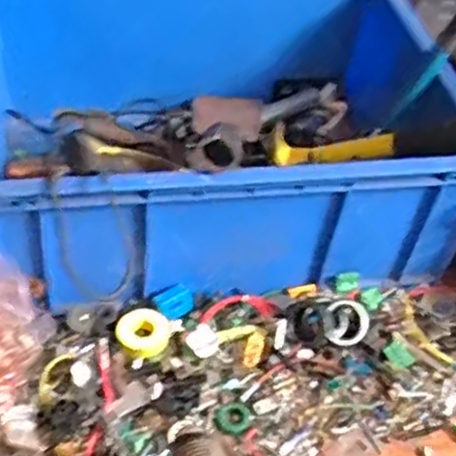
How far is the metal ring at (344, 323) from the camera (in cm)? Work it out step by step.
Opposite edges: (347, 299), (347, 347)
True size ≈ 4.8 cm
Apparent size = 347 - 299 = 48 px
Focal length ≈ 720 px
Distance from the camera = focal length * true size / apparent size = 720 * 4.8 / 48 = 72.0 cm
